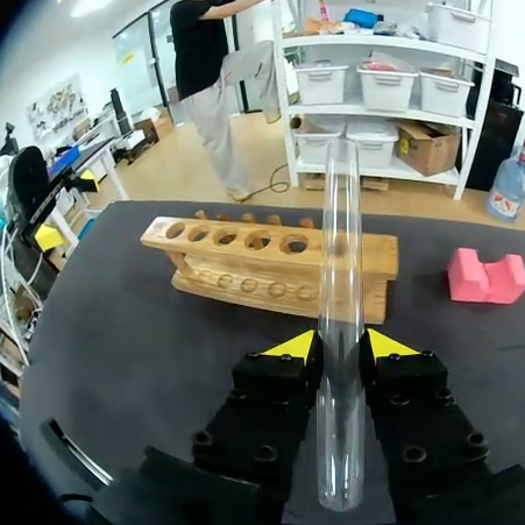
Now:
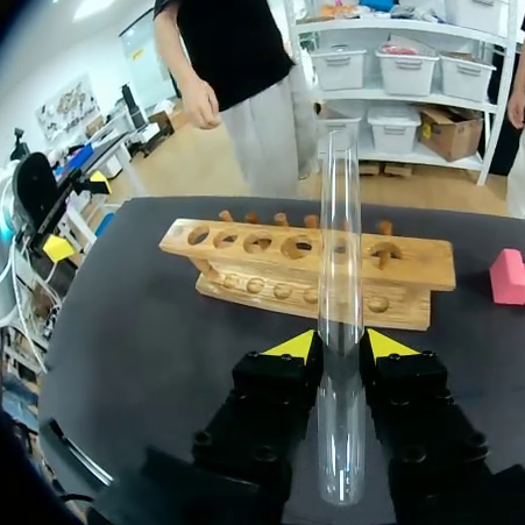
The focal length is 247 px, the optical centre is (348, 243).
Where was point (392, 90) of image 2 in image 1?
[372, 105]
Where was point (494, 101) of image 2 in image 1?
[471, 117]
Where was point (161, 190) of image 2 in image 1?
[143, 198]
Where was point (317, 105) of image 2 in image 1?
[297, 119]
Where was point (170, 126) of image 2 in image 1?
[155, 134]
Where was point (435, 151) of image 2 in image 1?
[413, 166]
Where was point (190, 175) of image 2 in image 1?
[172, 184]
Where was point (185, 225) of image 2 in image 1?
[164, 222]
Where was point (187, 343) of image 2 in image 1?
[162, 334]
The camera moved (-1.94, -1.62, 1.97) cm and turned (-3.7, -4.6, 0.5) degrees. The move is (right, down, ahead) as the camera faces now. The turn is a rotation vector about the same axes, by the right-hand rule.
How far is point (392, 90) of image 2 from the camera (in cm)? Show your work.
Match in image 1: (372, 105)
Lens distortion: too large to triangulate
Depth ≈ 107.9 cm
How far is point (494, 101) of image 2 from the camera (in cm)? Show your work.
Match in image 1: (471, 117)
Lens distortion: too large to triangulate
Depth ≈ 107.5 cm
